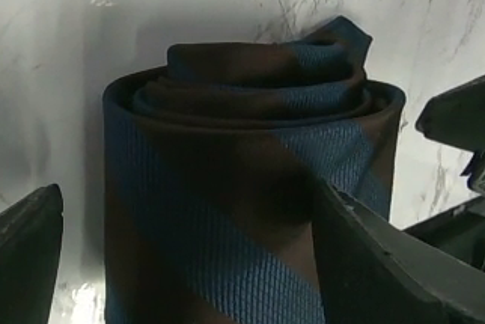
(1) Exercise: find the lateral displacement from the fingertips to the coil. Tell me briefly.
Solution: I'd say 1.4 cm right.
